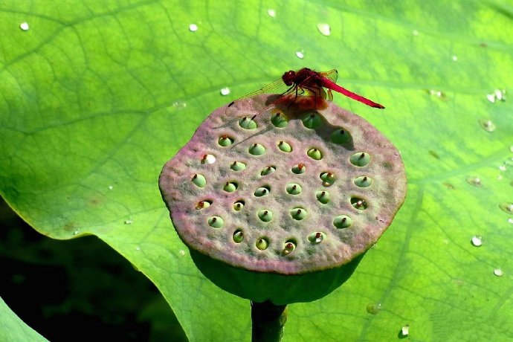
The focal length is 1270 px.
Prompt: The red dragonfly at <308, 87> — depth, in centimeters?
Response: 50.5 centimeters

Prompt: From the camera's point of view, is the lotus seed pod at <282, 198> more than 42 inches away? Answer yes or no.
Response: No

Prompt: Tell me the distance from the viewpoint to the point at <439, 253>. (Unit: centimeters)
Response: 64.4 centimeters

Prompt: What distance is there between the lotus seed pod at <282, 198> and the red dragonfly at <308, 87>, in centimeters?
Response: 6.7 centimeters

